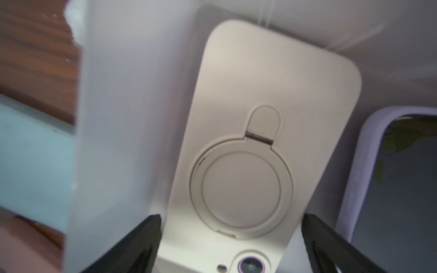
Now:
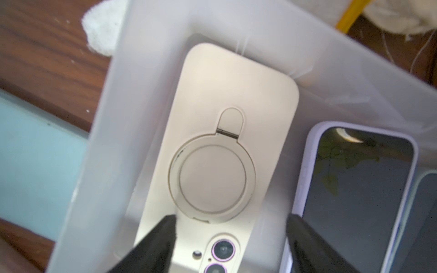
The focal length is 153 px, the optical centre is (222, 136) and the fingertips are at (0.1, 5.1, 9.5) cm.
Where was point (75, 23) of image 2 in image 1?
[61, 17]
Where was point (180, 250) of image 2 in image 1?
[202, 261]
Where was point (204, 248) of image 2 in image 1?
[230, 263]
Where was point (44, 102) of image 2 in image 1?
[51, 107]
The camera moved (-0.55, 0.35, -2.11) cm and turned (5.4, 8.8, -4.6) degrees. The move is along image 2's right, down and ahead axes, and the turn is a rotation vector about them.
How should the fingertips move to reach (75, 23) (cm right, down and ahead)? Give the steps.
Match in image 1: (61, 17)
Lens distortion: small
Without the rotation = (61, 17) rotated by (-5.4, -8.8, 4.6) degrees = (30, 5)
Shift in x = 30 - 75 = -45 px
Pixels from centre = 30 - 222 = -192 px
Depth = (focal length × move right - pixels from centre × move ahead) / shift = (153 × (-0.55) - (-192) × (-2.11)) / (-45) = (-84.15 - 405.12) / (-45) = -489.27 / (-45) = 10.9 cm
Right of the camera ≈ -10.5 cm
Down from the camera ≈ -7.5 cm
From the fingertips = (right, down, depth) - fingertips = (-10.5, -7.5, 10.9) - (0.1, 5.1, 9.5) = (-10.6, -12.6, 1.4) cm
Is that point where the fingertips would close? no
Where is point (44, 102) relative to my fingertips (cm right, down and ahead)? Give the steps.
Match in image 1: (51, 107)
Lens distortion: small
Without the rotation = (51, 107) rotated by (-5.4, -8.8, 4.6) degrees = (-5, 100)
Shift in x = -5 - 44 = -49 px
Pixels from centre = -5 - 222 = -227 px
Depth = (focal length × move right - pixels from centre × move ahead) / shift = (153 × (-0.55) - (-227) × (-2.11)) / (-49) = (-84.15 - 478.97) / (-49) = -563.12 / (-49) = 11.5 cm
Right of the camera = (x - centre x) × depth / focal length = (44 - 222) × 11.5 / 153 = -13.4 cm
Down from the camera = (y - centre y) × depth / focal length = (102 - 136) × 11.5 / 153 = -2.6 cm
From the fingertips = (right, down, depth) - fingertips = (-13.4, -2.6, 11.5) - (0.1, 5.1, 9.5) = (-13.5, -7.7, 2.0) cm
Is that point where the fingertips would close? no
